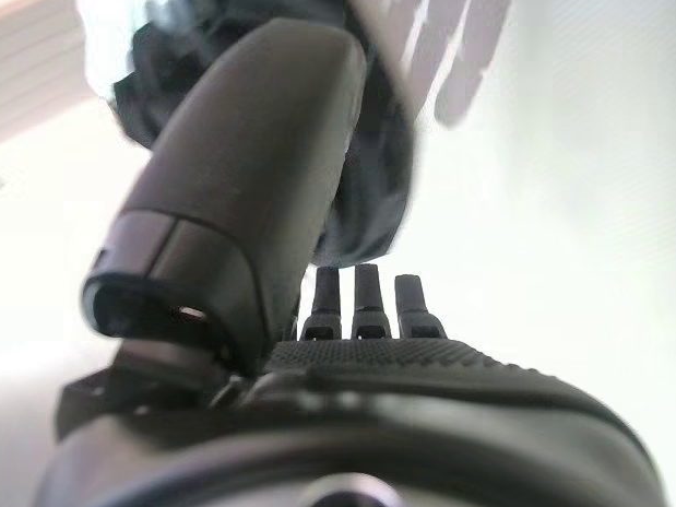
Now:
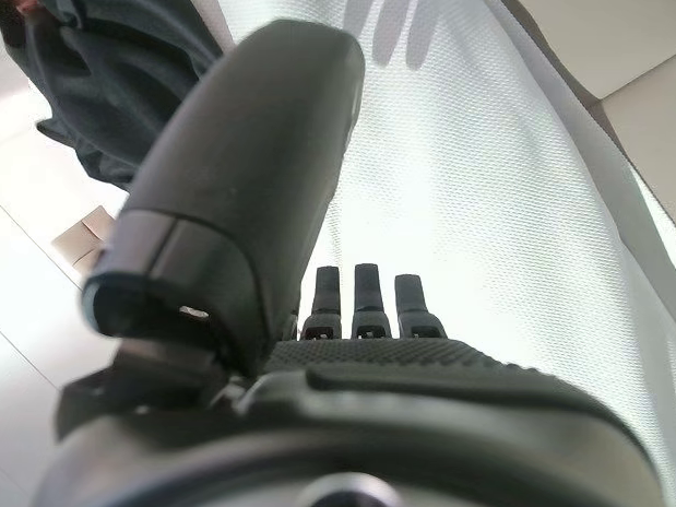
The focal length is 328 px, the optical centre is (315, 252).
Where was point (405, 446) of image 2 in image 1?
on the gripper
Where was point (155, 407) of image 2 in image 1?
on the gripper
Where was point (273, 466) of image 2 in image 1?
on the gripper
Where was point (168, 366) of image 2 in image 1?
on the gripper
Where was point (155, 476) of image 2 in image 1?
on the gripper
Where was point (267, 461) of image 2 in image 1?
on the gripper
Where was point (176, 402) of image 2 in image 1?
on the gripper
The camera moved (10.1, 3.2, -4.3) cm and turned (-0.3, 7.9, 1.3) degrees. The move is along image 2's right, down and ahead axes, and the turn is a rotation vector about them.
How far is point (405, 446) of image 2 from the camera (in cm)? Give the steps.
In image 1: it moves with the camera, so can't triangulate
Depth ~ 4.4 cm
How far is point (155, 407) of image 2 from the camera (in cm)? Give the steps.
In image 1: it moves with the camera, so can't triangulate
Depth ~ 4.7 cm
